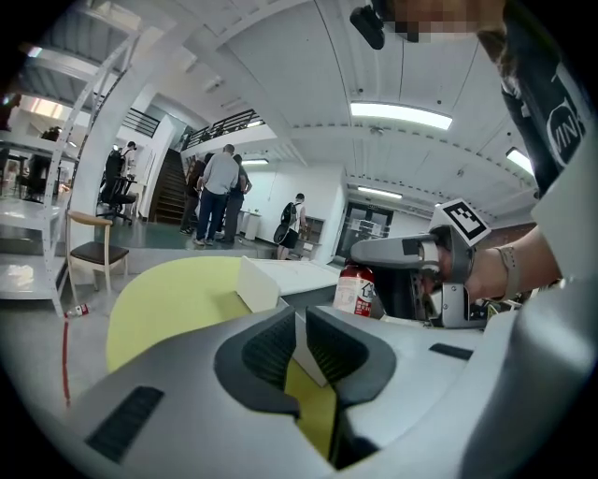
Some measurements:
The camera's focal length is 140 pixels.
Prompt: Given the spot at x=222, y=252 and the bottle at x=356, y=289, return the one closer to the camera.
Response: The bottle at x=356, y=289

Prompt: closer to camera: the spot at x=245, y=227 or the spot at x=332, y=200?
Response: The spot at x=332, y=200

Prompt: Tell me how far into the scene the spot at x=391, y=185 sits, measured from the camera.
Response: 11.5 feet

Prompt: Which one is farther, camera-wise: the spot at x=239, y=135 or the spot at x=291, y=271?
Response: The spot at x=239, y=135

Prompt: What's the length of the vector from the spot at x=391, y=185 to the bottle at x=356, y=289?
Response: 14.9 feet

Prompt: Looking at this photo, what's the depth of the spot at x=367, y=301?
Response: 0.4 feet

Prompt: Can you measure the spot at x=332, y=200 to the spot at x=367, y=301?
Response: 11.4 feet

